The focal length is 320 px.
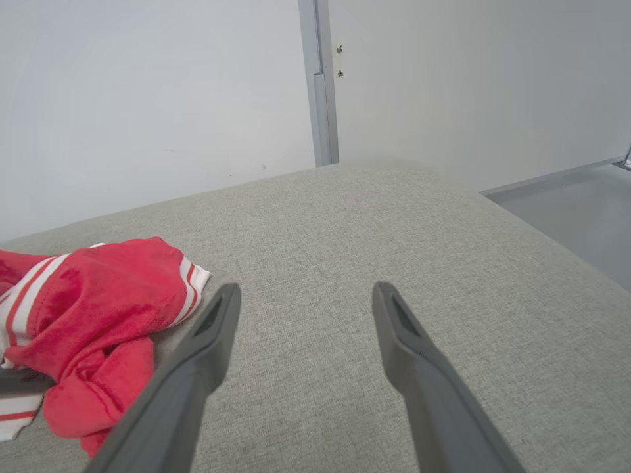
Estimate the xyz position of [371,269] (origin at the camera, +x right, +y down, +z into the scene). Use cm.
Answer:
(4.5, 2.7, 26.7)

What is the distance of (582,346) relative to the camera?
0.205 m

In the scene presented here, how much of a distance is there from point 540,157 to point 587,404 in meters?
0.883

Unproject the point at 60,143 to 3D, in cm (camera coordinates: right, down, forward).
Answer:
(-39.5, -14.4, 47.1)

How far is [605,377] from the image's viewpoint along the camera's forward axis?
18.7 centimetres

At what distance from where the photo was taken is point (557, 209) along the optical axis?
92.3 centimetres

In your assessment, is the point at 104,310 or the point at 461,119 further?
the point at 461,119

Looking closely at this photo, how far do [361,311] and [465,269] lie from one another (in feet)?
0.317

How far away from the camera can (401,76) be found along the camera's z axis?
25.64 inches

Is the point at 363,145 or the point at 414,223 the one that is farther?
the point at 363,145

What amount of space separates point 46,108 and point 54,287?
16.69 inches

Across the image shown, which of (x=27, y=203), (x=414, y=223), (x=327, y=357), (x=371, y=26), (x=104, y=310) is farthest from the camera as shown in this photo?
(x=371, y=26)

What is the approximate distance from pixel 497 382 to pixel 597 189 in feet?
3.596

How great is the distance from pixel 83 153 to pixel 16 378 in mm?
433

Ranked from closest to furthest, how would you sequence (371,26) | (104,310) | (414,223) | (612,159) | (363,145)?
(104,310) < (414,223) < (371,26) < (363,145) < (612,159)

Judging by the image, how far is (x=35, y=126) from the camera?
0.449 metres

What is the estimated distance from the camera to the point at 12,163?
460 mm

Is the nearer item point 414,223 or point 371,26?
point 414,223

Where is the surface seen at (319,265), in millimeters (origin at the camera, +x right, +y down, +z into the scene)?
(3, 25, 273)

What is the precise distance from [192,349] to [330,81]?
62.8 cm

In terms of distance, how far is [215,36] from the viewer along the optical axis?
1.552 feet

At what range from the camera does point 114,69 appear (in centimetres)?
45.0

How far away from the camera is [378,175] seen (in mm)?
419
